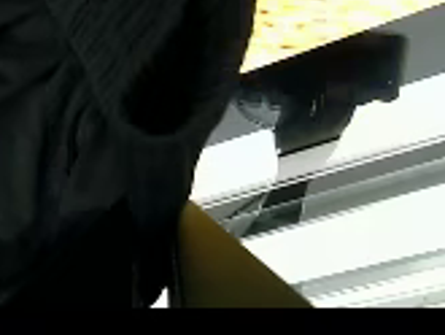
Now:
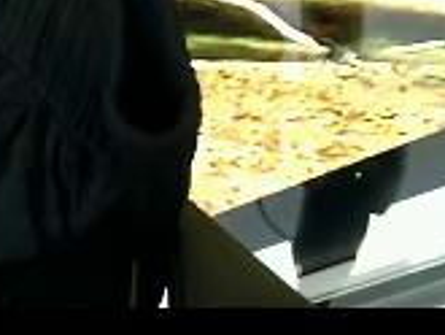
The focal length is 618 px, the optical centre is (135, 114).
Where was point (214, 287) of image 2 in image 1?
on the gripper
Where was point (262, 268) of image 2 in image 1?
on the gripper
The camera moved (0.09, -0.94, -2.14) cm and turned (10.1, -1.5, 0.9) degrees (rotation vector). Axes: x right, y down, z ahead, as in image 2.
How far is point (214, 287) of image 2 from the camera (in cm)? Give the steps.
Match in image 1: it moves with the camera, so can't triangulate
Depth: about 12.0 cm
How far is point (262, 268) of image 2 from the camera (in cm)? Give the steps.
Match in image 1: it moves with the camera, so can't triangulate
Depth: about 12.5 cm
